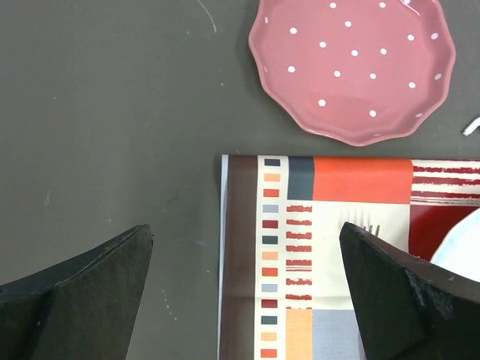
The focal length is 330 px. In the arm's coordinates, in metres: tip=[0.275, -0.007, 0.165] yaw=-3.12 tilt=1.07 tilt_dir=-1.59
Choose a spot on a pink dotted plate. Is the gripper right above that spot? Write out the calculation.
Pink dotted plate: at (356, 63)
Where the gripper would land: (235, 244)
Gap right in the picture: about 0.118 m
Gap up in the picture: about 0.174 m
Picture right, in the arm's axes = (cos(yaw), sin(yaw)) = (cos(-3.12), sin(-3.12)) = (-1.000, -0.022)
Picture up, in the arm's axes = (-sin(yaw), cos(yaw)) = (0.022, -1.000)
Move = gap right * picture right + gap up * picture up = 0.118 * (-1.000, -0.022) + 0.174 * (0.022, -1.000) = (-0.114, -0.177) m
New position = tip + move = (0.275, -0.007) + (-0.114, -0.177) = (0.161, -0.184) m
Distance to move = sqrt((-0.114)^2 + (-0.177)^2) = 0.211 m
Lined up (within 0.02 m)? 0.211 >= 0.02, so no
